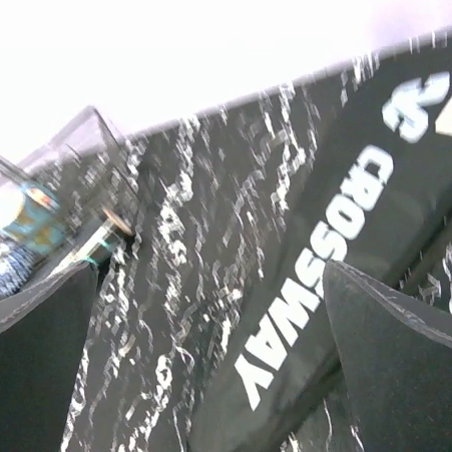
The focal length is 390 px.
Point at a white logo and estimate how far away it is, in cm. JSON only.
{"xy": [364, 183], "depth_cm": 52.8}
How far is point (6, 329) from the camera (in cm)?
8.3
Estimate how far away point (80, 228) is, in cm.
82.8
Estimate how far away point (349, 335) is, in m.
0.122
